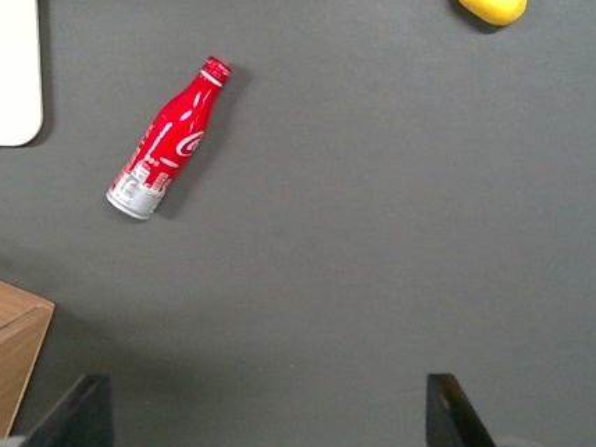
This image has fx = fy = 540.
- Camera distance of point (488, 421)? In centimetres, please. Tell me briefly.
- The distance between the lens and point (488, 421) is 64.9cm.
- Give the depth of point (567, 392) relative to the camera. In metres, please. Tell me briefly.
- Point (567, 392) sits 0.642m from the camera.
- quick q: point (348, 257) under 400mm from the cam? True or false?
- false
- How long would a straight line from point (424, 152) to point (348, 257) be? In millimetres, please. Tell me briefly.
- The real-world distance between point (424, 152) and point (348, 257) is approximately 147mm.
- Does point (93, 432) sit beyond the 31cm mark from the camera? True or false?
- false
